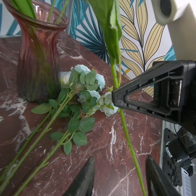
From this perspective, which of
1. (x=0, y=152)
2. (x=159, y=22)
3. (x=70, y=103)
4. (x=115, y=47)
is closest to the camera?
(x=115, y=47)

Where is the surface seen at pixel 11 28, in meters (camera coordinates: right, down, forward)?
(-0.344, -0.266, 0.533)

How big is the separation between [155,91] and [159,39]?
1.594 ft

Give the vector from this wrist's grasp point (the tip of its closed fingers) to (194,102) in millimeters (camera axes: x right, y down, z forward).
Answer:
(80, -46, 4)

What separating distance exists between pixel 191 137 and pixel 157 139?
0.461ft

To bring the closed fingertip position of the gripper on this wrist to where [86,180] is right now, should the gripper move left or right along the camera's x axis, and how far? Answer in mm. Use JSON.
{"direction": "left", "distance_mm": 27}

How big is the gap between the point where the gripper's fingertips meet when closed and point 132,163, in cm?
28.0

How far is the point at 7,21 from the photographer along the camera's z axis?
19.99 inches

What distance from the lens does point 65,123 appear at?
1.128ft

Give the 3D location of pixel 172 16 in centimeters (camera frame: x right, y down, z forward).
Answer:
(7.4, -7.6, 9.6)

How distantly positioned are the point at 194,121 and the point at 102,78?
0.36 m

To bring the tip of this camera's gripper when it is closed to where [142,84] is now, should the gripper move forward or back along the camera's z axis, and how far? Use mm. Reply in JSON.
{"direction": "forward", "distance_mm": 20}

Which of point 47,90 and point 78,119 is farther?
point 47,90

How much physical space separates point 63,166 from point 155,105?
253 mm

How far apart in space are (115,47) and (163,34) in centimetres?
52.6

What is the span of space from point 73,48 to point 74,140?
47.3cm

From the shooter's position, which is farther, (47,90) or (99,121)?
(99,121)

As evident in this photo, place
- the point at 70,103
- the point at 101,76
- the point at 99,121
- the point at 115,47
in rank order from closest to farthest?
the point at 115,47 < the point at 70,103 < the point at 99,121 < the point at 101,76

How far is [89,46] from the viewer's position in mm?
711

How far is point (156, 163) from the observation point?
0.245 ft

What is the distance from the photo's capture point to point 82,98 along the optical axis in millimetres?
370

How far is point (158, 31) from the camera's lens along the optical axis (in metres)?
0.47

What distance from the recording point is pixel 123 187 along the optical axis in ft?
0.92

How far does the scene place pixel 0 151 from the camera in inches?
10.56

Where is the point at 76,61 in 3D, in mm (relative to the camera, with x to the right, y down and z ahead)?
(-97, -162, 551)

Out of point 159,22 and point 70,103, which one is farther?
point 70,103

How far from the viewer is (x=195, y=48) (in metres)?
0.10
